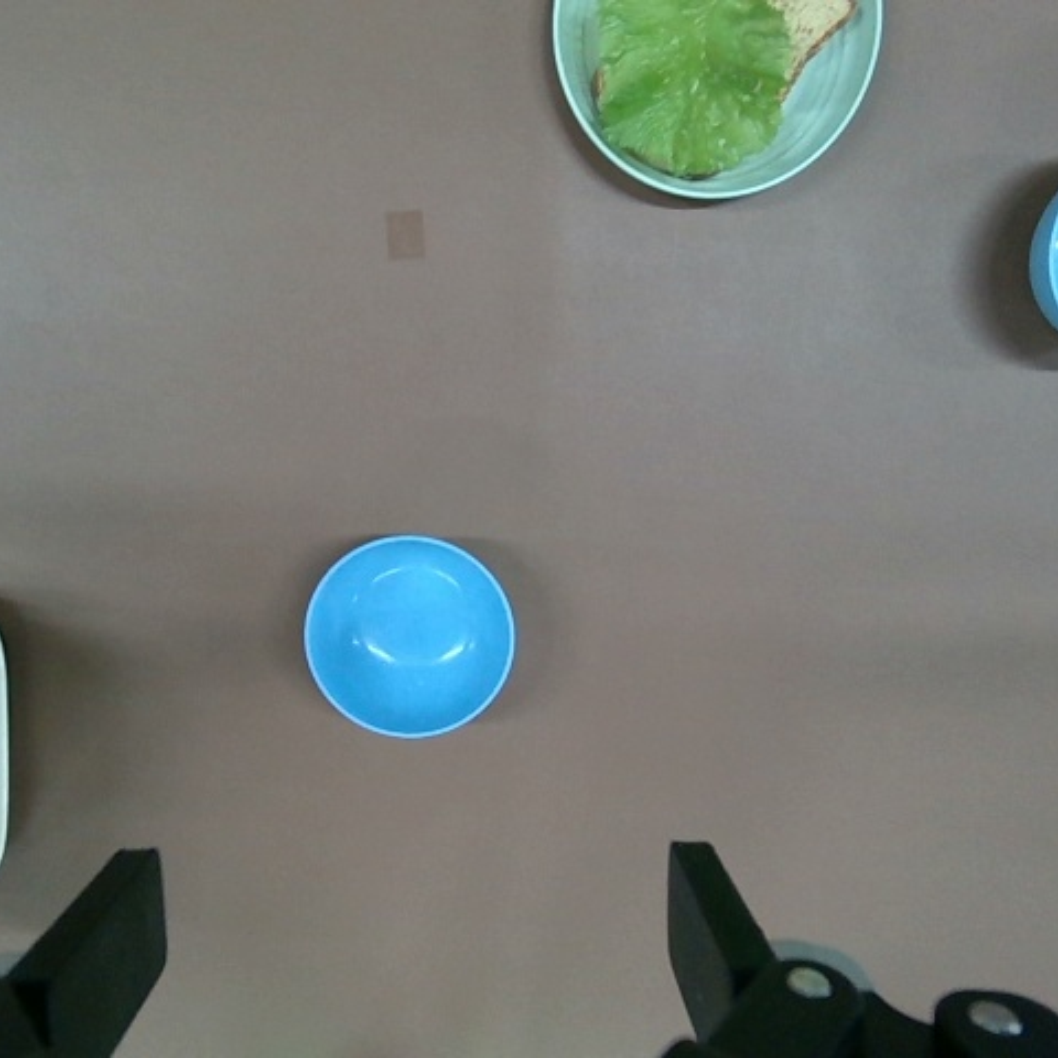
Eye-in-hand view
Picture-wise, does getting the green bowl at (x=832, y=87) to the blue bowl at (x=411, y=629) require moving it down or up?

down

Determine whether the green bowl at (x=832, y=87) must move left or right to become horizontally centred in the image.

left

Is the blue bowl at (x=411, y=629) too big across to fit between gripper fingers set to 3 in? Write 1 for yes and 0 for no.

1

In terms of the image's left and right, which way does the green bowl at (x=832, y=87) go to reach the blue bowl at (x=411, y=629)?

left

